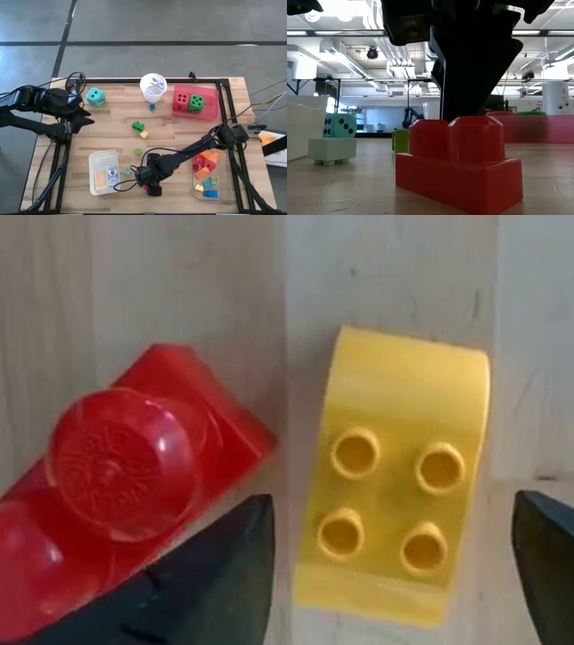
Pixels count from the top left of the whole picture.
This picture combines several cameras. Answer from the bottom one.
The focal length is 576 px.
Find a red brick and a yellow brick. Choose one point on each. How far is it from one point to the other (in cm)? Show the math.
Red brick: pixel (81, 495), depth ≈ 9.6 cm
Yellow brick: pixel (392, 474), depth ≈ 11.0 cm
Gap in the image plane ≈ 5.3 cm
Depth gap = 11.0 - 9.6 = 1.4 cm
Distance = sqrt(gap in the image plane^2 + depth gap^2) = sqrt(5.3^2 + 1.4^2) = 5.5 cm
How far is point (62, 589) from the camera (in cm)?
10.3
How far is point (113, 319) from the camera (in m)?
0.13
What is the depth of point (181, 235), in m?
0.13
